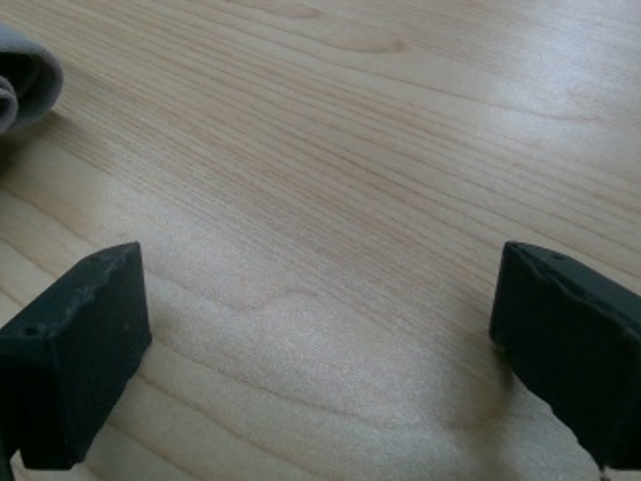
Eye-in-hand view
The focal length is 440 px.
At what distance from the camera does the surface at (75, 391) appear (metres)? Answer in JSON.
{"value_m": 0.06}
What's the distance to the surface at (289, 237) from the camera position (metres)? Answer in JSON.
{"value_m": 0.11}
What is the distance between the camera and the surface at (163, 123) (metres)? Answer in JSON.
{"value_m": 0.13}
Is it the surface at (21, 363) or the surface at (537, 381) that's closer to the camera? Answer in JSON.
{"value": "surface at (21, 363)"}
